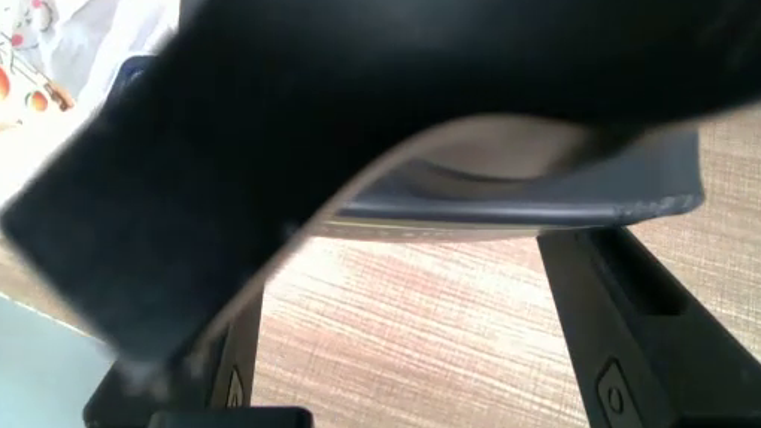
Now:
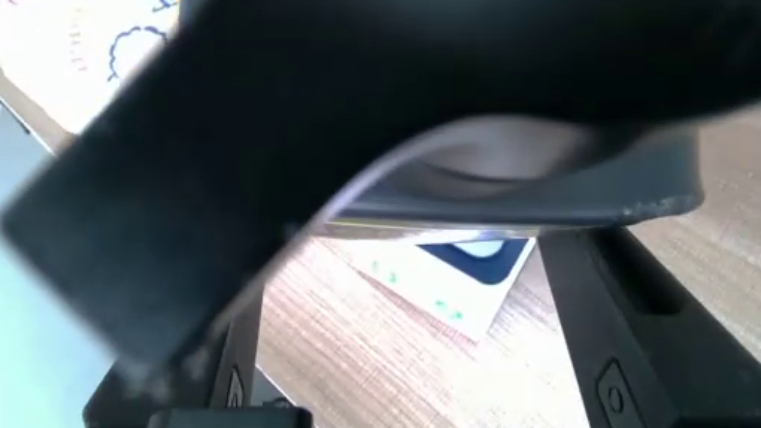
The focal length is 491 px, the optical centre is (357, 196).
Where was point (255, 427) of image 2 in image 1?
on the gripper
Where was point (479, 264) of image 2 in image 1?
hidden
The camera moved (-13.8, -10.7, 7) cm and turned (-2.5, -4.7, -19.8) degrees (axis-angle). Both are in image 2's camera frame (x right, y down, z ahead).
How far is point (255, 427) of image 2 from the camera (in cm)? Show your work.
Match in image 1: it moves with the camera, so can't triangulate
Depth by eye ≈ 7.0 cm
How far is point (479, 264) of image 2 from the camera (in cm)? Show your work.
Match in image 1: hidden, so can't triangulate
Depth by eye ≈ 31.5 cm
